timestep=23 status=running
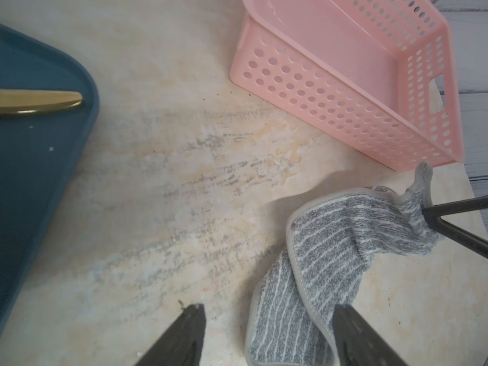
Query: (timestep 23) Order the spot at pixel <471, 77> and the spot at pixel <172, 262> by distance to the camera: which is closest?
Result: the spot at pixel <172, 262>
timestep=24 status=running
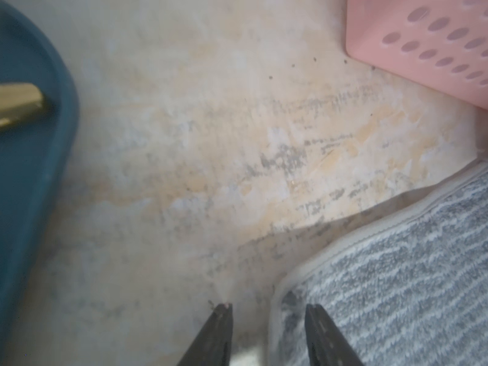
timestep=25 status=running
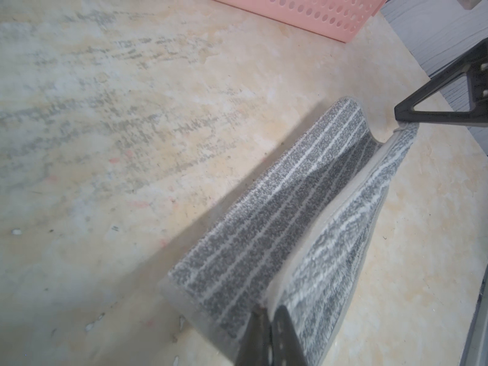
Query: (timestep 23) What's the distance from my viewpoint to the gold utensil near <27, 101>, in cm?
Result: about 15.7 cm
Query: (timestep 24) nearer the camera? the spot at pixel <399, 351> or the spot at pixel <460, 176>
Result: the spot at pixel <399, 351>
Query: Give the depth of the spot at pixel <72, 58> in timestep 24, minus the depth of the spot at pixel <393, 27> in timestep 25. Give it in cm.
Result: -39.6 cm
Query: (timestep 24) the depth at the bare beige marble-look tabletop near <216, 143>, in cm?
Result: about 10.4 cm
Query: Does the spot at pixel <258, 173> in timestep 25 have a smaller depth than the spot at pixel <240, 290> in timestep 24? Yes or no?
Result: no
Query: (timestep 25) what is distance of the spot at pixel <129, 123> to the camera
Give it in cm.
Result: about 16.4 cm
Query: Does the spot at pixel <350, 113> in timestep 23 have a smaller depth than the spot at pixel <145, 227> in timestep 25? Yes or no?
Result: no
